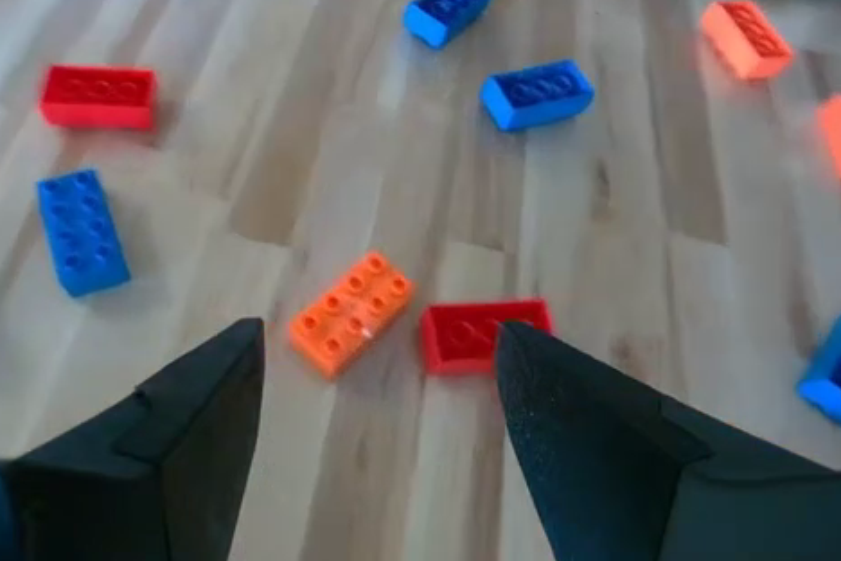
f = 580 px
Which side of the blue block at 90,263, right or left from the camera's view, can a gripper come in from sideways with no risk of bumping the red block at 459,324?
Left

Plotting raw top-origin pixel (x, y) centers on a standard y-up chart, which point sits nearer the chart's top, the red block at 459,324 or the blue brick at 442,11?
The red block

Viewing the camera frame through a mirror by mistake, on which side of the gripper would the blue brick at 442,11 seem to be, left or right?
Left

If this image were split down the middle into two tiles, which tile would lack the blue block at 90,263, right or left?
Right

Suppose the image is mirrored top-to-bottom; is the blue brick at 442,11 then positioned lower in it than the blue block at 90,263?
Yes

